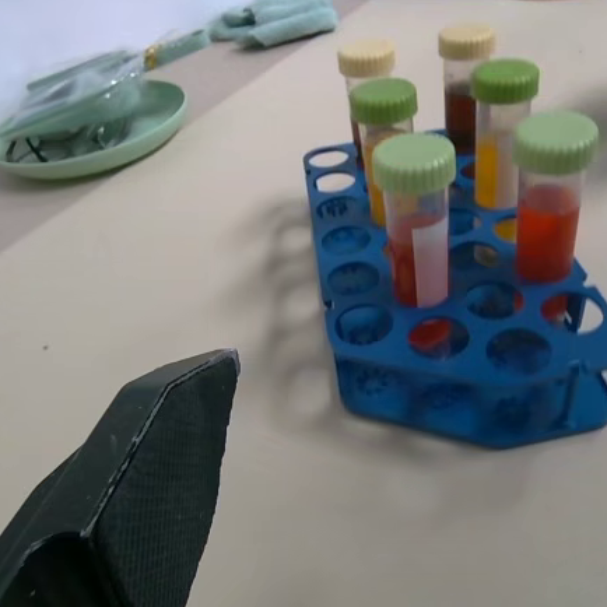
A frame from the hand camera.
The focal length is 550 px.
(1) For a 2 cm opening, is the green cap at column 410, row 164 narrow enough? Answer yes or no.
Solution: No
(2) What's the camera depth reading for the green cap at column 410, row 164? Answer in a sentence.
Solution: The green cap at column 410, row 164 appears at a camera distance of 21.0 cm.
